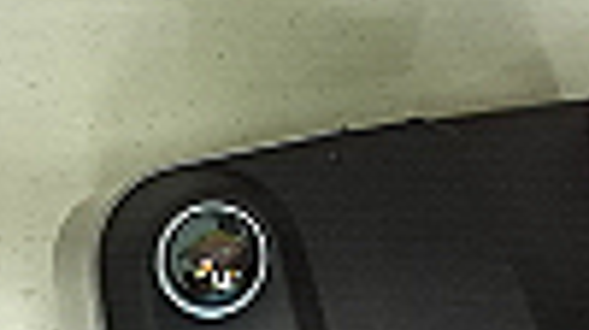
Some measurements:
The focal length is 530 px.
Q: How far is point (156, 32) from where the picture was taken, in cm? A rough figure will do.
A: 60 cm
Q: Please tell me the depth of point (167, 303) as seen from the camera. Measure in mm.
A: 255 mm
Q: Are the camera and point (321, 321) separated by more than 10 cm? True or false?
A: true
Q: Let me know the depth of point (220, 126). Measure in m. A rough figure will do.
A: 0.59 m
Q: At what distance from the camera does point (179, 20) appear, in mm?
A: 608 mm
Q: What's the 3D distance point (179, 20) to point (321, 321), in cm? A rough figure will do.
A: 44 cm
